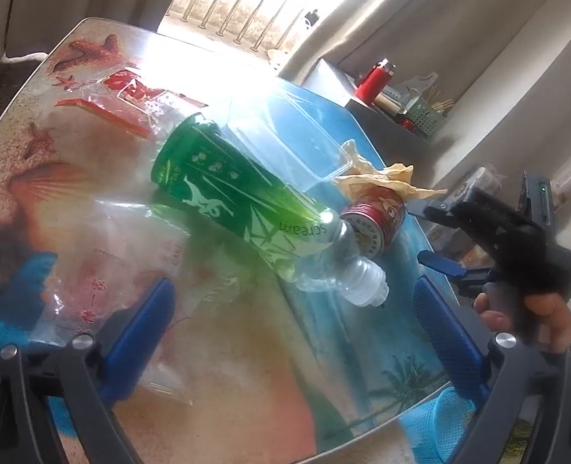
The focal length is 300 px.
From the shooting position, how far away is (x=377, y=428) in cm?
20.9

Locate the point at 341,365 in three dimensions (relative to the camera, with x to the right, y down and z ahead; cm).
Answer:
(4.6, 11.3, 23.4)

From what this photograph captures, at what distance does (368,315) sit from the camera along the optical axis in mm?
286

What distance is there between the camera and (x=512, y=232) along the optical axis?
0.18 meters

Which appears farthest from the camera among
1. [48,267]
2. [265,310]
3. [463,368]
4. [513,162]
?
[513,162]

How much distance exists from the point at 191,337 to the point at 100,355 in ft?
0.40

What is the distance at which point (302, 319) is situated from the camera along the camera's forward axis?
24.3cm

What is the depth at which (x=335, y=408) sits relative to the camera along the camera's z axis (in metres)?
0.20

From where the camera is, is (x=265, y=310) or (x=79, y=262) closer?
(x=79, y=262)

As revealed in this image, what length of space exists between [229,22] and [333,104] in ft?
5.72

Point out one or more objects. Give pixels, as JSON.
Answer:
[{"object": "clear plastic bag", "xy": [96, 277]}]

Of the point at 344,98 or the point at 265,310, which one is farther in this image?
the point at 344,98

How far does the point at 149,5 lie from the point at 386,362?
42.72 inches

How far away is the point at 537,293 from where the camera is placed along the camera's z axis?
176mm

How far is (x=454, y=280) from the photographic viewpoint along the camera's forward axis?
0.29 meters

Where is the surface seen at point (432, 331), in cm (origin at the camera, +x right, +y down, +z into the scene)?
(5.1, 3.6, 9.4)

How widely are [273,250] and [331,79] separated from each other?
1081mm

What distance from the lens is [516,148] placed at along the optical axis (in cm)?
122.7
